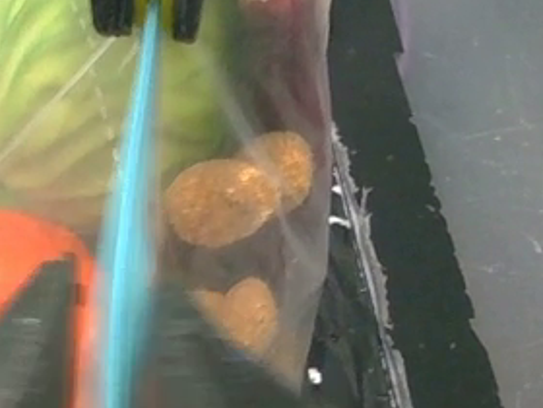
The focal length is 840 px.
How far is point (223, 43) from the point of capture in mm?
183

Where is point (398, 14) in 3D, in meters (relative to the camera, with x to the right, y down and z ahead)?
(0.080, -0.124, 0.569)

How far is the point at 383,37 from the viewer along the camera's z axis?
1.816 ft

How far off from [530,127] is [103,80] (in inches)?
16.75

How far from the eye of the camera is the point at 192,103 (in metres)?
0.178

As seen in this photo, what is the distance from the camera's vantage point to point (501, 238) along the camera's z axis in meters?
0.503

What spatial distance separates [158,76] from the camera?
168mm

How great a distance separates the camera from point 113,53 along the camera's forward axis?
0.557ft

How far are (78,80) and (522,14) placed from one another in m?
0.486

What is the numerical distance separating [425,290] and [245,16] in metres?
0.309

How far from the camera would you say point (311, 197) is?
0.211m

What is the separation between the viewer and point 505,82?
56.4cm

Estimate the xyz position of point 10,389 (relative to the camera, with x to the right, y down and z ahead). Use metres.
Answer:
(-0.029, 0.020, 0.089)

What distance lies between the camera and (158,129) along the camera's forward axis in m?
0.169

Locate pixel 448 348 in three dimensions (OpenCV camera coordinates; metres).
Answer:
(0.089, 0.074, 0.456)

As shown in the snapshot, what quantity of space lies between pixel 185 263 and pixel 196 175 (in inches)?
0.77
